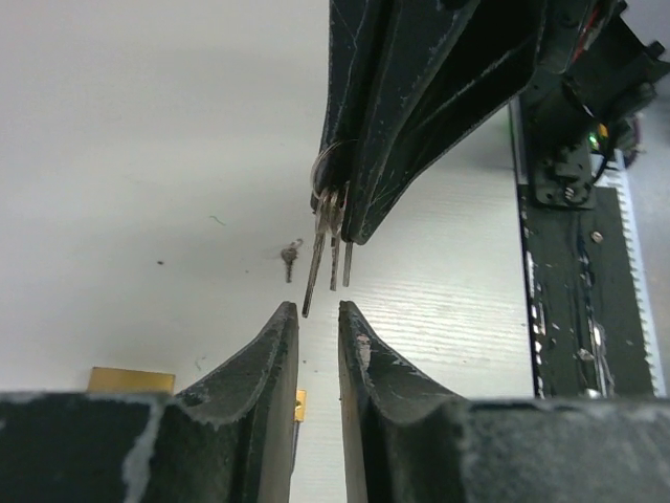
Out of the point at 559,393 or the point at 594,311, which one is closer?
the point at 559,393

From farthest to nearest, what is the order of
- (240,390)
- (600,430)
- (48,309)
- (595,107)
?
(595,107) → (48,309) → (240,390) → (600,430)

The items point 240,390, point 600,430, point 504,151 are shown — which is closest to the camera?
point 600,430

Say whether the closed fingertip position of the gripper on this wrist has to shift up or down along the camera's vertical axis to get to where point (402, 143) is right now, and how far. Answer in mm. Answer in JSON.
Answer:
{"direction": "up", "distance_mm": 51}

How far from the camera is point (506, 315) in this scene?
44.2cm

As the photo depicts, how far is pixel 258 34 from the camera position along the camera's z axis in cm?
51.5

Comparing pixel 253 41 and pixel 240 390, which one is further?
pixel 253 41

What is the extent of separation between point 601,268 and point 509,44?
1.361ft

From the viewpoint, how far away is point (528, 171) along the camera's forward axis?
1.626 feet

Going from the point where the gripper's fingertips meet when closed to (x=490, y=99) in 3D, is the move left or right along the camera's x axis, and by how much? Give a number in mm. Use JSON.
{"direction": "right", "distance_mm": 55}

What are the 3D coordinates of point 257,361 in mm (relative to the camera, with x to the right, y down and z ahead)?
(-16, 23, 95)

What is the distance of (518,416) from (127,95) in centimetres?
52.2

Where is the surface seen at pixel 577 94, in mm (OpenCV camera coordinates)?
(229, -148, 432)

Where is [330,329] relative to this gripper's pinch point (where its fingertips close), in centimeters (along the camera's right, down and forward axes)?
(0.1, 5.2, 26.6)

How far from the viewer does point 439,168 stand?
487 millimetres

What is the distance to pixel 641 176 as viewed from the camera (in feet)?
1.689

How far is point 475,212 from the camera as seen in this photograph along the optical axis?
1.560 feet

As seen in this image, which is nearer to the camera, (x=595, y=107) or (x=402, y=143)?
(x=402, y=143)

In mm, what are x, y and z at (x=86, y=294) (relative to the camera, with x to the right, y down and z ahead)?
(-222, 39, 396)

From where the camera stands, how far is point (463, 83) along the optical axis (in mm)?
129

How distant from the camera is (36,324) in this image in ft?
1.253

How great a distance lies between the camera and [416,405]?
0.072 m

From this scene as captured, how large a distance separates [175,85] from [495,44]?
16.90 inches

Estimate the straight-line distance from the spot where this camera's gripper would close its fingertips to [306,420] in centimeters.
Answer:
26.9

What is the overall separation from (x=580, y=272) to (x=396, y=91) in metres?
0.426

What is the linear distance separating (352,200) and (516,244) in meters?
0.378

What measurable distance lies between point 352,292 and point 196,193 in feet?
0.593
